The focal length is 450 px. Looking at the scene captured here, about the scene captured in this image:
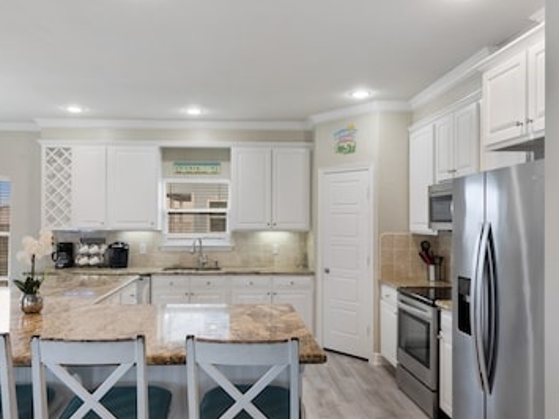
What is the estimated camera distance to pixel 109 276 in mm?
4779

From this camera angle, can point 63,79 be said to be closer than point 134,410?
No

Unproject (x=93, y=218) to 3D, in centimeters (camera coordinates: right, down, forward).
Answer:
(-227, 10, 523)

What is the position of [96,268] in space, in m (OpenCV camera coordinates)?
(-2.24, 0.72, 5.27)

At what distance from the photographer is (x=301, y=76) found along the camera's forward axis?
12.7ft

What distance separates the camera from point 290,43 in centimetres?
313

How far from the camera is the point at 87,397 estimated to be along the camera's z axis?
1.50m

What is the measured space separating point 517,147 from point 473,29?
862mm

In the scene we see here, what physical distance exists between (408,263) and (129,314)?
9.89ft

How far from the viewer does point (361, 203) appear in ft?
15.7

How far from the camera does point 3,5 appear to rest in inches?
96.0

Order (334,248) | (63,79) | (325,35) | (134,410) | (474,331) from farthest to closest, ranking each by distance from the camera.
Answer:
(334,248) > (63,79) > (325,35) > (474,331) > (134,410)

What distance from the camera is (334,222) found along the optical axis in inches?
198

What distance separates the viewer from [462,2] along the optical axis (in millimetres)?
2620

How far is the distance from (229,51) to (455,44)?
1604mm

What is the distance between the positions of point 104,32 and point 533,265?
2.78 m

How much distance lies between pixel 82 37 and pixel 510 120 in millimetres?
2730

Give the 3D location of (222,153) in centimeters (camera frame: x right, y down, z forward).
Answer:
(-75, -72, 570)

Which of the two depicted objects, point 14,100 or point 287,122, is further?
point 287,122

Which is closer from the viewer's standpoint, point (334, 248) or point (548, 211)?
point (548, 211)

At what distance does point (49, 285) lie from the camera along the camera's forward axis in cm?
399

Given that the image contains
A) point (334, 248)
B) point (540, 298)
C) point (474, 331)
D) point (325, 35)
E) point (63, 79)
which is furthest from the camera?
point (334, 248)

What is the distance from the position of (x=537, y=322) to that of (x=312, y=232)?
354cm
